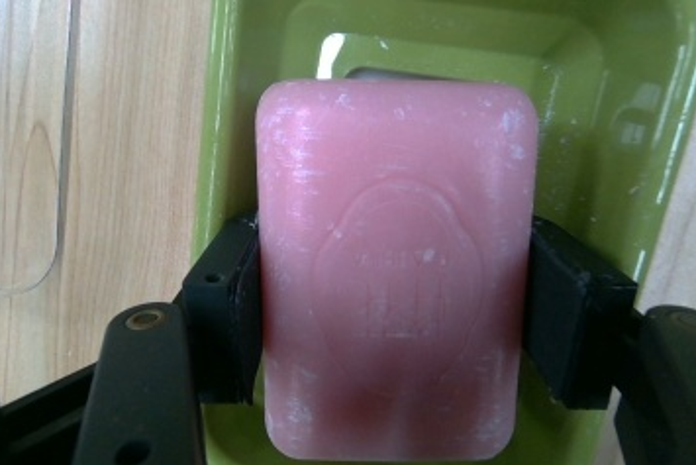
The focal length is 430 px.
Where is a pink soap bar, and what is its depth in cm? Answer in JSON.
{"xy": [398, 159], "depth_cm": 6.5}
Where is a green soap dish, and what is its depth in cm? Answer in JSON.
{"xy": [606, 57], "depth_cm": 9.0}
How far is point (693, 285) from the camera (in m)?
0.113
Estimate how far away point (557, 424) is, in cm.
8.7
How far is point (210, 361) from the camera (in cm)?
6.8
